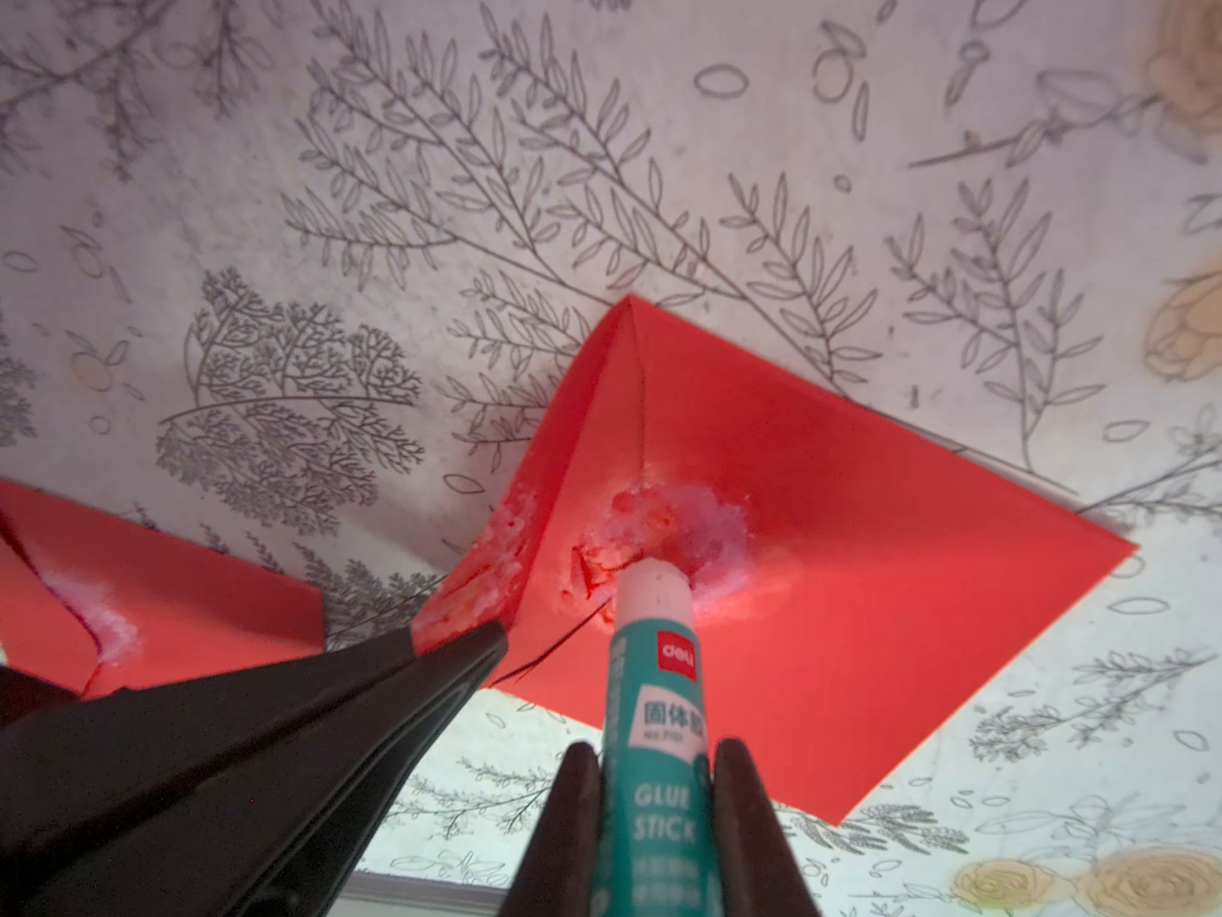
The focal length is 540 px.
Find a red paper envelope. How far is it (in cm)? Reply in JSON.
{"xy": [879, 568], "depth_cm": 11.2}
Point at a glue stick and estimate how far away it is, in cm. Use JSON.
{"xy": [655, 908], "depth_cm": 6.5}
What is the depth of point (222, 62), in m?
0.087
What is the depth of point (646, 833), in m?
0.068
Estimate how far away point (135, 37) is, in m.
0.088
